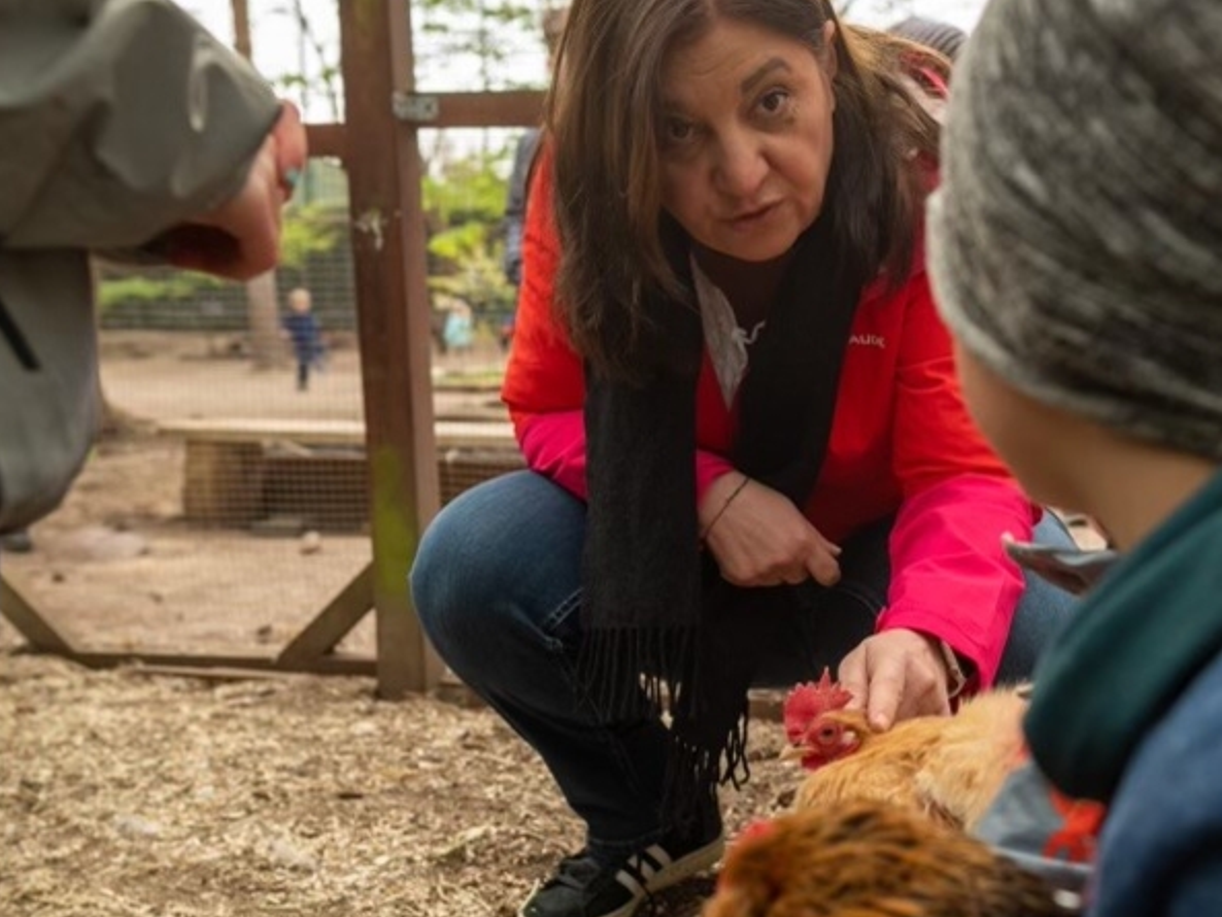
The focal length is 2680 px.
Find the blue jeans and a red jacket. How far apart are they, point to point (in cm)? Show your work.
Blue jeans: pixel (534, 637), depth: about 195.1 cm
Red jacket: pixel (862, 458), depth: about 196.1 cm
Offset in the image plane: about 27.3 cm
Depth offset = 196.1 - 195.1 = 1.0 cm
Distance = sqrt(offset in the image plane^2 + depth offset^2) = sqrt(27.3^2 + 1.0^2) = 27.3 cm
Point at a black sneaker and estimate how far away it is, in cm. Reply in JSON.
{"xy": [608, 889], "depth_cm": 202.2}
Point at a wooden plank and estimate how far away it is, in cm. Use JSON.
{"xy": [330, 431], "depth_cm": 399.9}
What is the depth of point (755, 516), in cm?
190.5
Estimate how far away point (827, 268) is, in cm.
187.4
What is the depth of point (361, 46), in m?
2.56
